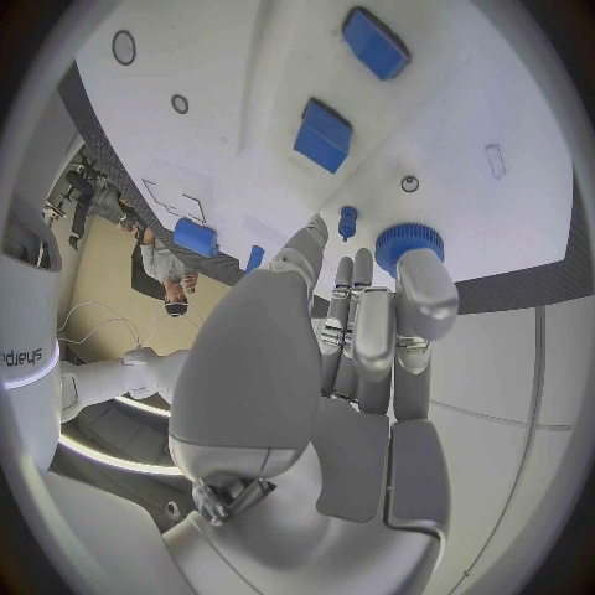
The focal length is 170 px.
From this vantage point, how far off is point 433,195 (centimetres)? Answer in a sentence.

The camera is separated from point 433,195 by 7.5 centimeters.

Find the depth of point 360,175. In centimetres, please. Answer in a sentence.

The z-distance from the camera to point 360,175 is 8.5 centimeters.

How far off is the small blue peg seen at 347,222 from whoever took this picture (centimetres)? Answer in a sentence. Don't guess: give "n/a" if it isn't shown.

Measured from the camera, the small blue peg seen at 347,222 is 10.8 centimeters away.

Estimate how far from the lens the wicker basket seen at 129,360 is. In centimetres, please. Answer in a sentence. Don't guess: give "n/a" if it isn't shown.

n/a

